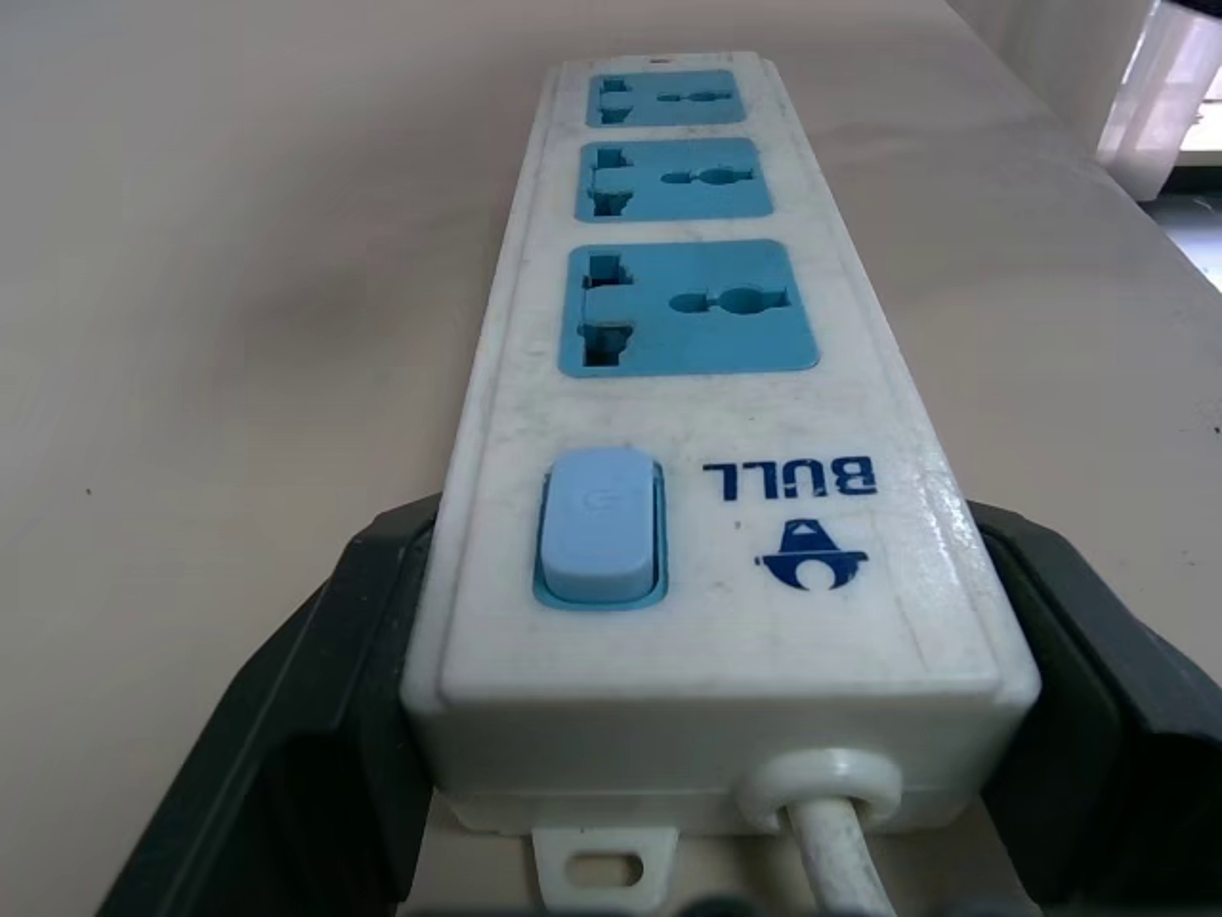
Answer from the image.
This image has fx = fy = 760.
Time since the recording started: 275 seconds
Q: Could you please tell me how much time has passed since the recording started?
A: 275 seconds have passed since the recording started.
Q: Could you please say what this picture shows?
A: The picture shows a white and blue BULL power strip between the dark jaws of a gripper, over a plain pale surface.
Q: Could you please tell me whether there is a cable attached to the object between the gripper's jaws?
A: Yes, a cable comes out of the near end of the object.
Q: How wide must the gripper open to fit around the pale blue switch near (600,524)?
A: 1.1 centimetres.
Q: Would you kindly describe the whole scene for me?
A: A white power strip with three blue socket panels and a light blue switch lies between two dark gripper jaws. It is on or just above a plain, pale surface, with its cord coming out toward the camera. A brighter area is visible at the upper right edge of the view.
